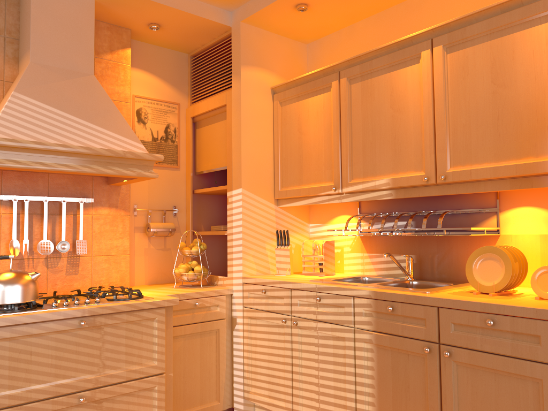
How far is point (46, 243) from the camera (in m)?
2.716
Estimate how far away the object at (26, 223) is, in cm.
266.3
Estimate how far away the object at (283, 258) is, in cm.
308.3
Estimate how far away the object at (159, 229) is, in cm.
331.9
